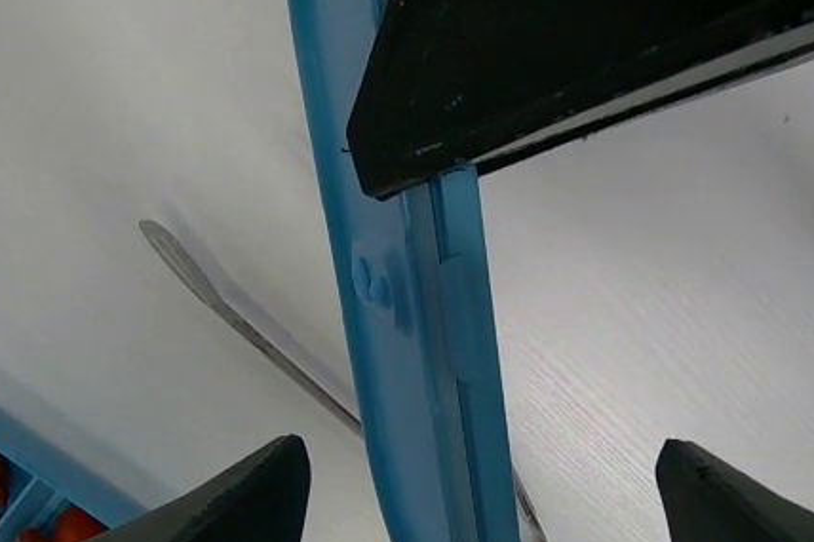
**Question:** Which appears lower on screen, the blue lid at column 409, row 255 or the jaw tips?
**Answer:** The jaw tips are lower in the picture.

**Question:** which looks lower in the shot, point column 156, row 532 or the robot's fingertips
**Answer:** Point column 156, row 532 is lower in the shot.

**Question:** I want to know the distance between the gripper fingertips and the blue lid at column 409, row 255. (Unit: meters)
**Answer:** It's 0.043 meters.

